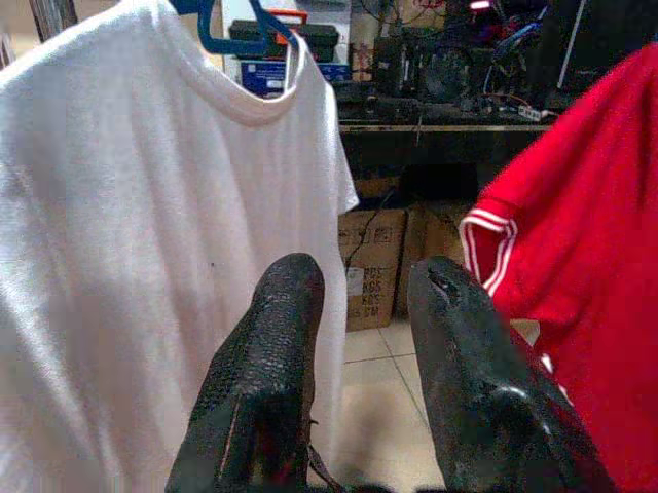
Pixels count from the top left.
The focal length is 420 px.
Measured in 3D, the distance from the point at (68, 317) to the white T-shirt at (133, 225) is 0.054 metres.
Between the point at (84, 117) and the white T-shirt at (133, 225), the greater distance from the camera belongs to the white T-shirt at (133, 225).
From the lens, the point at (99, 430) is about 0.224 metres away.
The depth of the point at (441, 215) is 1.103 metres.
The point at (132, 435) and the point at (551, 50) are 0.857 metres apart.
